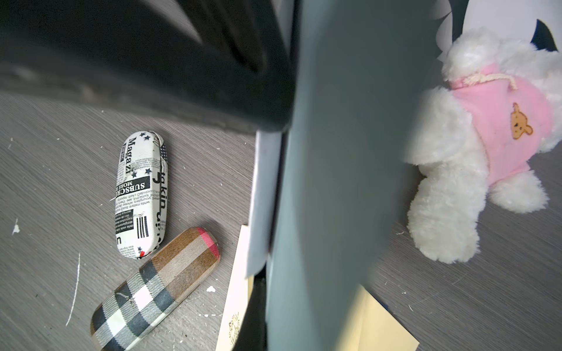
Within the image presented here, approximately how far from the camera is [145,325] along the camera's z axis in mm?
213

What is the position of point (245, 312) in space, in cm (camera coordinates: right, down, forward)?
(-0.9, 4.7, 7.2)

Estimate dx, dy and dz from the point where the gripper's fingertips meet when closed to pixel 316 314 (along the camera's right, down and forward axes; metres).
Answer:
(0.026, 0.022, 0.017)

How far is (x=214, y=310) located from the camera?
25.0cm

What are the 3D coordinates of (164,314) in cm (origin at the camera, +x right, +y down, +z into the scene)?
(-11.9, 14.3, 22.0)

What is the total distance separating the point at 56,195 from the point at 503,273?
2.063 ft

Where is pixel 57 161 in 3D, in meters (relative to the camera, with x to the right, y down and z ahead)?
(-0.315, -0.021, 0.290)

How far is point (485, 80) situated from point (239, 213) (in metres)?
0.333

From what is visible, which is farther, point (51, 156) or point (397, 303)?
point (51, 156)

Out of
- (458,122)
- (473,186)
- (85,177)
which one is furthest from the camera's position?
(85,177)

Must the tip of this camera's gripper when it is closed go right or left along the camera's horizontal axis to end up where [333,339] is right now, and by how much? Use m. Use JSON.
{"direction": "right", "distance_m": 0.045}

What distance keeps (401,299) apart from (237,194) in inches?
10.02

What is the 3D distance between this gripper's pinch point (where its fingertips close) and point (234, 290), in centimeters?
17.8

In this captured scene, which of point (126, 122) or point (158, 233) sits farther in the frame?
point (126, 122)

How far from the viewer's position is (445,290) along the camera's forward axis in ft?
0.855

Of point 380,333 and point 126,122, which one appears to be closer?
point 380,333

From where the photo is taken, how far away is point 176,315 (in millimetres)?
247

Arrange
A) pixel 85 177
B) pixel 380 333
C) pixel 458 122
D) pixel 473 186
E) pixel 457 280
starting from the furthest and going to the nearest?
1. pixel 85 177
2. pixel 457 280
3. pixel 380 333
4. pixel 473 186
5. pixel 458 122

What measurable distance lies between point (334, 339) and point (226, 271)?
0.158 m

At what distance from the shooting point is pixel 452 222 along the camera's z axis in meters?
0.205

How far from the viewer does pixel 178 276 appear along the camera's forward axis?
8.84 inches

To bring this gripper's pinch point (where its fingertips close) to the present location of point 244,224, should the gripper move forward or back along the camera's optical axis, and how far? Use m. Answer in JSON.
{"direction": "forward", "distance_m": 0.180}

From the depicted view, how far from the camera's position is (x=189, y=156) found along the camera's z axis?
29.9cm

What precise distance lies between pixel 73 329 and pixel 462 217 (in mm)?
464

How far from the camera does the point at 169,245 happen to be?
239 millimetres

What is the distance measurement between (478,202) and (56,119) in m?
0.577

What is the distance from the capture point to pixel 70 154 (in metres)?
0.294
